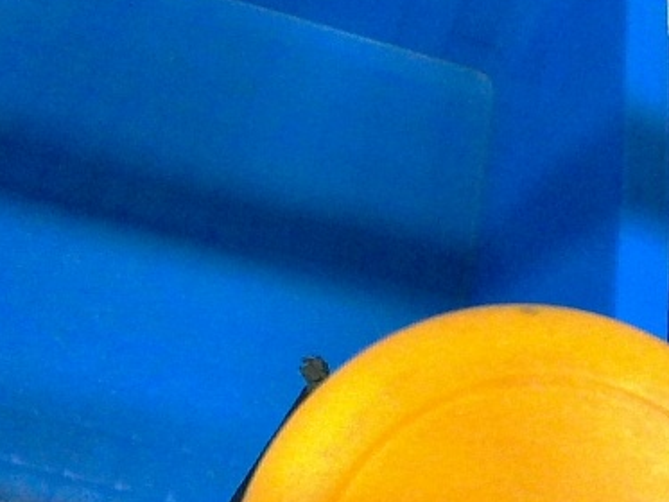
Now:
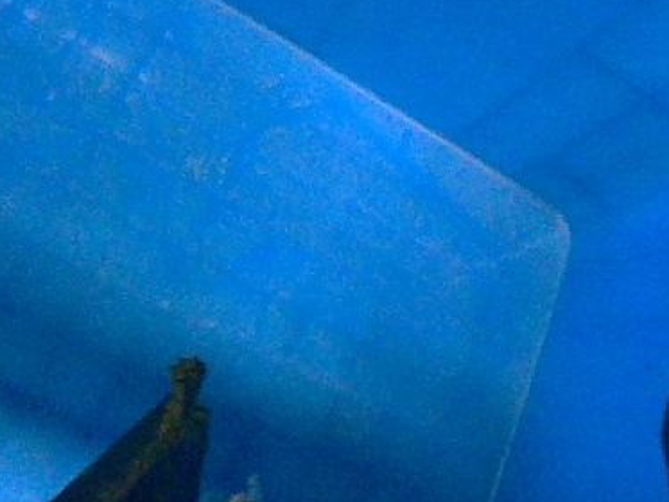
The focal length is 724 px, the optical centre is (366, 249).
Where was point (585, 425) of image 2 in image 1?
[510, 168]
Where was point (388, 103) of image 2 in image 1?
[345, 32]
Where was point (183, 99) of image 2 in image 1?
[218, 57]
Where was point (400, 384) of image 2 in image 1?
[394, 190]
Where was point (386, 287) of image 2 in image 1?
[371, 137]
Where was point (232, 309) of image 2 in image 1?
[275, 164]
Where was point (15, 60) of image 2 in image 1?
[118, 57]
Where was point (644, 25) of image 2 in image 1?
out of view
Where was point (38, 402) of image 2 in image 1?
[172, 229]
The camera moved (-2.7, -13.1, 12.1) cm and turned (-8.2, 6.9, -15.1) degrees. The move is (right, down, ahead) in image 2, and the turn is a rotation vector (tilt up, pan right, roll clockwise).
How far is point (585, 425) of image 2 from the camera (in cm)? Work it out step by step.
Match in image 1: (510, 168)
Lens distortion: small
With the camera's turn undone = (510, 168) rotated by (8.2, -6.9, 15.1) degrees = (454, 94)
Shift in y = 94 - 425 = -331 px
Pixels from centre = 94 - 249 = -155 px
Depth = (focal length * move down - pixels from centre * move ahead) / shift = (724 * (-13.1) - (-155) * 12.1) / (-331) = (-9484.4 - (-1875.5)) / (-331) = -7608.9 / (-331) = 23.0 cm
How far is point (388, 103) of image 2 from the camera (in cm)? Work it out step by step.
Match in image 1: (345, 32)
Lens distortion: small
With the camera's turn undone = (345, 32) rotated by (8.2, -6.9, 15.1) degrees = (330, -97)
Shift in y = -97 - 103 = -200 px
Pixels from centre = -97 - 249 = -346 px
Depth = (focal length * move down - pixels from centre * move ahead) / shift = (724 * (-13.1) - (-346) * 12.1) / (-200) = (-9484.4 - (-4186.6)) / (-200) = -5297.8 / (-200) = 26.5 cm
